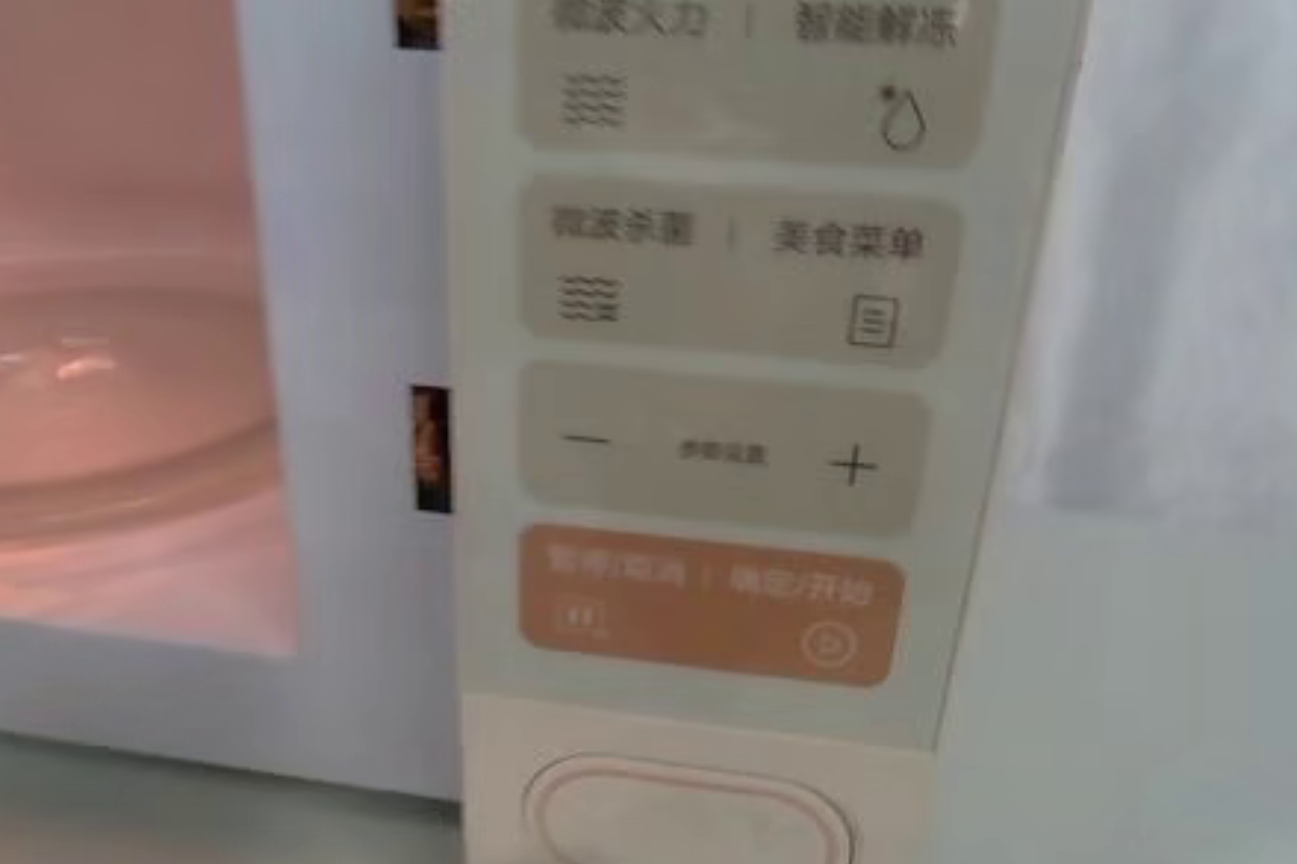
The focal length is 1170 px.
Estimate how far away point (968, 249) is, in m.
0.150
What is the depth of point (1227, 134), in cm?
41.8
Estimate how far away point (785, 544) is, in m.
0.175
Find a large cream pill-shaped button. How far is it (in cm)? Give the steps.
Location: (735, 835)
Endpoints: (527, 805), (851, 854)
Size in pixels = sqrt((851 - 527)^2 + (854 - 805)^2) = 328 px
True size: about 5.7 cm
Depth = focal length * true size / size in pixels = 1170 * 5.7 / 328 = 20.3 cm
